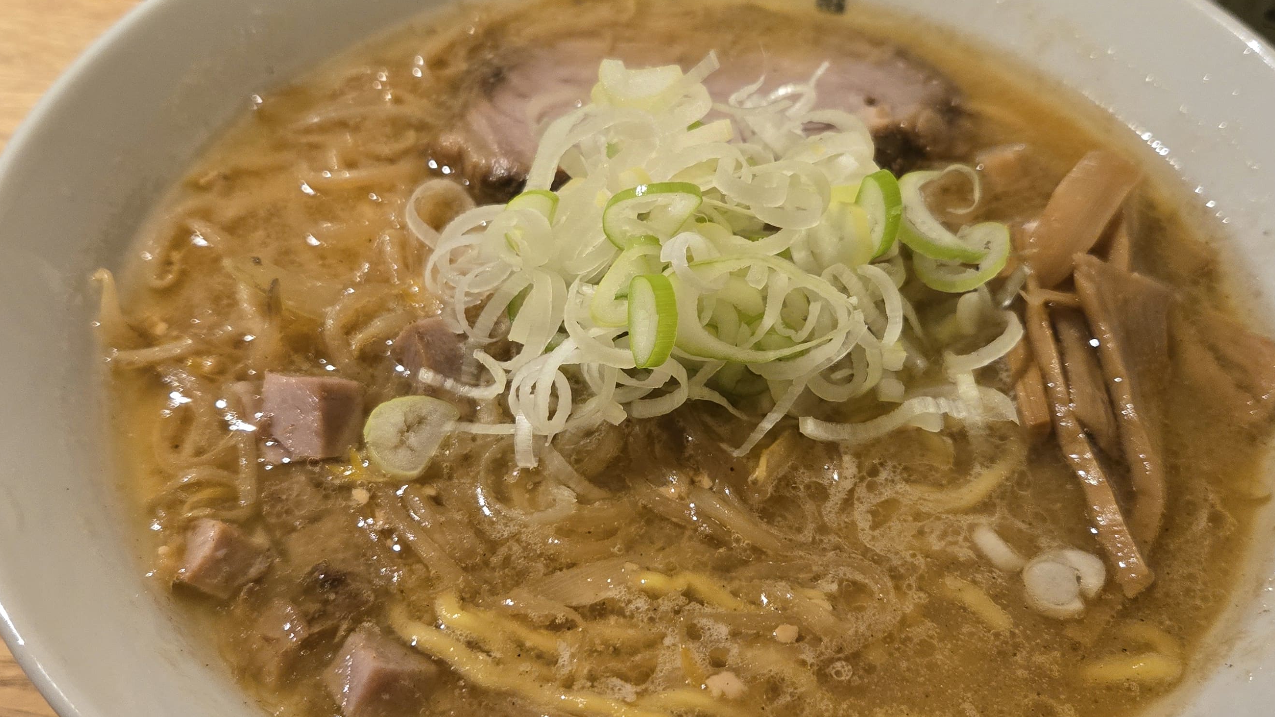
The camera sees the sliced green onion topping at (709,268) at a depth of 20.4 cm.
Measured end to end, the sliced green onion topping at (709,268) is approximately 8.6 cm.
The maximum extent of the chashu pork slice is roughly 9.4 cm.
